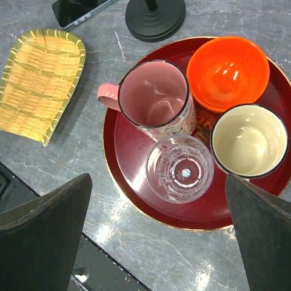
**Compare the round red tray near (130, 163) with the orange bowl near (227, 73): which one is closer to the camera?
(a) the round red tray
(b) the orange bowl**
(b) the orange bowl

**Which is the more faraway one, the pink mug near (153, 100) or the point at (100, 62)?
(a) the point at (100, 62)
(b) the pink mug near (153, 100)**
(a) the point at (100, 62)

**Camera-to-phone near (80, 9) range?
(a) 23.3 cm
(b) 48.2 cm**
(b) 48.2 cm

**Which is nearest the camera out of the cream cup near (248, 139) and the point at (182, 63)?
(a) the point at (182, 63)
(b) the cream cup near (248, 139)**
(b) the cream cup near (248, 139)

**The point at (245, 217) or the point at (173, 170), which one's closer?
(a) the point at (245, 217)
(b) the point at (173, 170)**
(a) the point at (245, 217)

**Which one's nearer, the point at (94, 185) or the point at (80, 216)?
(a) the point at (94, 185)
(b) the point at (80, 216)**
(b) the point at (80, 216)

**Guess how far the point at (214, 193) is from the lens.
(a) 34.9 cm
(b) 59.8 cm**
(a) 34.9 cm

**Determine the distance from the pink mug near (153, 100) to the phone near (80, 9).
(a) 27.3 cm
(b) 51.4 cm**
(a) 27.3 cm

